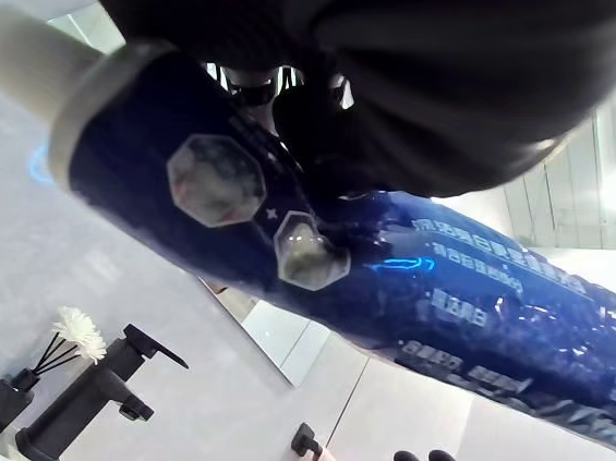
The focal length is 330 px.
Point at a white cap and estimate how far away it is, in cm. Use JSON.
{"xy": [36, 63], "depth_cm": 6.2}
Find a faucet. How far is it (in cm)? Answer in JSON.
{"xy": [99, 385], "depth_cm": 34.5}
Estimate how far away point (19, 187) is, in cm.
36.6
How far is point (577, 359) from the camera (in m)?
0.102
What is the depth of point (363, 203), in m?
0.095
